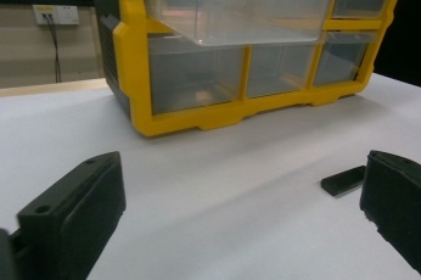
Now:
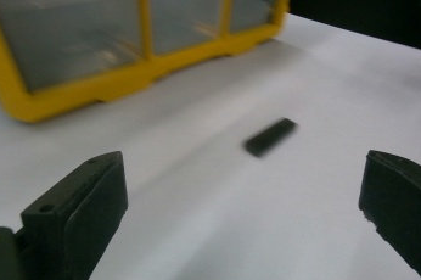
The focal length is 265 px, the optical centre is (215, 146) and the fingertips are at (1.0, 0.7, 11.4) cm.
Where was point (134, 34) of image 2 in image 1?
[233, 79]
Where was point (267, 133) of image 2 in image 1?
[345, 176]
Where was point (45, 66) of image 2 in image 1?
[166, 96]
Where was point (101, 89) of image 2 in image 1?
[202, 119]
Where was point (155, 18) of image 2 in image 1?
[252, 68]
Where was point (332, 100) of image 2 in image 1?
[416, 157]
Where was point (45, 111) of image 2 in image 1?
[159, 130]
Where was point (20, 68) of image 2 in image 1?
[151, 96]
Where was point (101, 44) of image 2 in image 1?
[204, 85]
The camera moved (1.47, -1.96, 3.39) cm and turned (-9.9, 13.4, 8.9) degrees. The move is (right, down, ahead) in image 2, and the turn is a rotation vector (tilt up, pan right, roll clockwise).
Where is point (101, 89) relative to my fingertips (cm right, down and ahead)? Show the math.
Same point in image 1: (202, 119)
Lens distortion: small
Without the rotation = (202, 119) rotated by (9.9, -13.4, -8.9) degrees = (128, 77)
Parallax in x = 128 - 101 = 27 px
Pixels from centre = 128 - 215 = -87 px
Depth = (focal length · move right - pixels from centre · move ahead) / parallax = (265 · 1.47 - (-87) · 3.39) / 27 = (389.55 - (-294.93)) / 27 = 684.48 / 27 = 25.4 cm
Right of the camera = (x - centre x) · depth / focal length = (101 - 215) · 25.4 / 265 = -10.9 cm
Down from the camera = (y - centre y) · depth / focal length = (89 - 146) · 25.4 / 265 = -5.5 cm
From the fingertips = (right, down, depth) - fingertips = (-10.9, -5.5, 25.4) - (1.0, 0.7, 11.4) = (-11.9, -6.2, 14.0) cm
Between the fingers? no
